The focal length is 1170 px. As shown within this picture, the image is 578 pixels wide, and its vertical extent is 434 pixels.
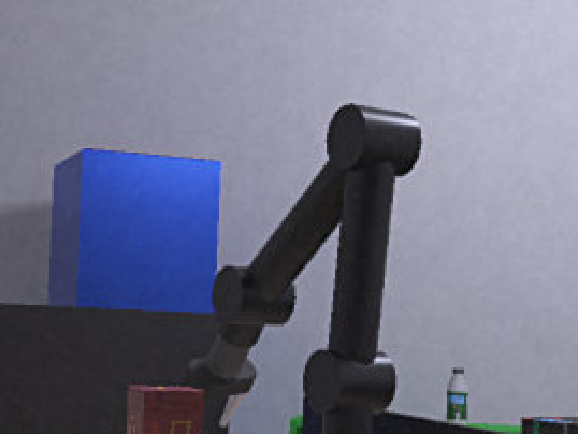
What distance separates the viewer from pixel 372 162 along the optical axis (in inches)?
56.75

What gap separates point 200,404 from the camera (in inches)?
48.44

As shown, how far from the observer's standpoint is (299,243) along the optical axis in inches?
60.63

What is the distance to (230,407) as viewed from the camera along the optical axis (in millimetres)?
1774
